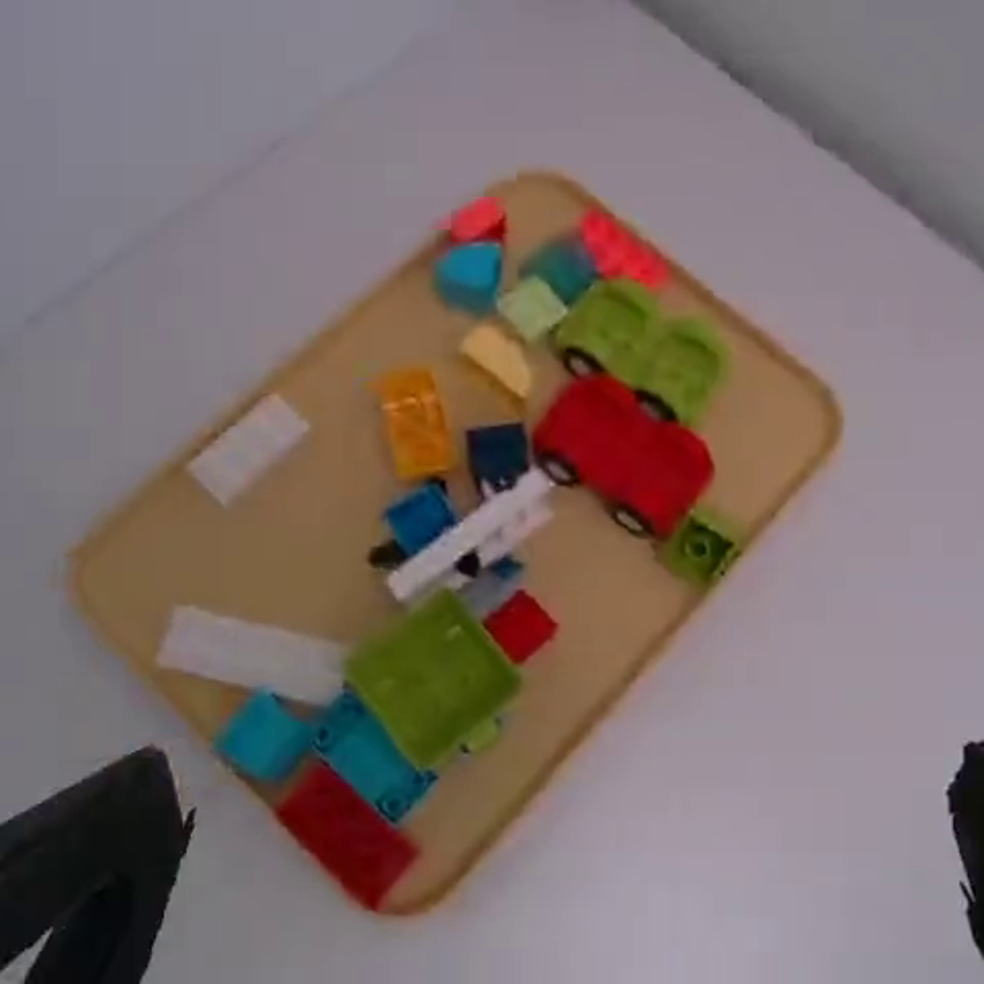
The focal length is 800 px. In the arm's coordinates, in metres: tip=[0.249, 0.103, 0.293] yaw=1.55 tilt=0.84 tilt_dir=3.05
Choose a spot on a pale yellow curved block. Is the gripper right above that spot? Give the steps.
Pale yellow curved block: pixel (499, 359)
Where the gripper would land: (518, 813)
Gap right in the image ≈ -0.017 m
Gap up in the image ≈ 0.236 m
Image right, in the arm's axes = (cos(yaw), sin(yaw)) = (cos(1.55), sin(1.55)) = (0.021, 1.000)
Image up, in the arm's axes = (-sin(yaw), cos(yaw)) = (-1.000, 0.021)
Move = gap right * image right + gap up * image up = -0.017 * (0.021, 1.000) + 0.236 * (-1.000, 0.021) = (-0.236, -0.012) m
Target = tip + move = (0.249, 0.103) + (-0.236, -0.012) = (0.013, 0.091) m
Length of the move = sqrt((-0.236)^2 + (-0.012)^2) = 0.236 m
Lined up (within 0.02 m)? 0.236 >= 0.02, so no
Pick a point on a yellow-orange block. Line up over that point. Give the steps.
Yellow-orange block: pixel (417, 425)
Where the gripper would land: (518, 813)
Gap right in the image ≈ -0.060 m
Gap up in the image ≈ 0.198 m
Image right, in the arm's axes = (cos(yaw), sin(yaw)) = (cos(1.55), sin(1.55)) = (0.021, 1.000)
Image up, in the arm's axes = (-sin(yaw), cos(yaw)) = (-1.000, 0.021)
Move = gap right * image right + gap up * image up = -0.060 * (0.021, 1.000) + 0.198 * (-1.000, 0.021) = (-0.199, -0.056) m
Target = tip + move = (0.249, 0.103) + (-0.199, -0.056) = (0.050, 0.047) m
Length of the move = sqrt((-0.199)^2 + (-0.056)^2) = 0.207 m
Lined up already (within 0.02 m)? 0.207 >= 0.02, so no
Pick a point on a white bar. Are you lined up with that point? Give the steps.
White bar: pixel (472, 534)
Where the gripper would land: (518, 813)
Gap right in the image ≈ -0.027 m
Gap up in the image ≈ 0.130 m
Image right, in the arm's axes = (cos(yaw), sin(yaw)) = (cos(1.55), sin(1.55)) = (0.021, 1.000)
Image up, in the arm's axes = (-sin(yaw), cos(yaw)) = (-1.000, 0.021)
Move = gap right * image right + gap up * image up = -0.027 * (0.021, 1.000) + 0.130 * (-1.000, 0.021) = (-0.131, -0.024) m
Target = tip + move = (0.249, 0.103) + (-0.131, -0.024) = (0.118, 0.079) m
Length of the move = sqrt((-0.131)^2 + (-0.024)^2) = 0.133 m
Lined up (within 0.02 m)? 0.133 >= 0.02, so no
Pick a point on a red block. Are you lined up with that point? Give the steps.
Red block: pixel (347, 831)
Where the gripper would land: (518, 813)
Gap right in the image ≈ -0.080 m
Gap up in the image ≈ -0.008 m
Image right, in the arm's axes = (cos(yaw), sin(yaw)) = (cos(1.55), sin(1.55)) = (0.021, 1.000)
Image up, in the arm's axes = (-sin(yaw), cos(yaw)) = (-1.000, 0.021)
Move = gap right * image right + gap up * image up = -0.080 * (0.021, 1.000) + (-0.008) * (-1.000, 0.021) = (0.006, -0.080) m
Target = tip + move = (0.249, 0.103) + (0.006, -0.080) = (0.255, 0.023) m
Length of the move = sqrt(0.006^2 + (-0.080)^2) = 0.080 m
Lined up (within 0.02 m)? 0.080 >= 0.02, so no
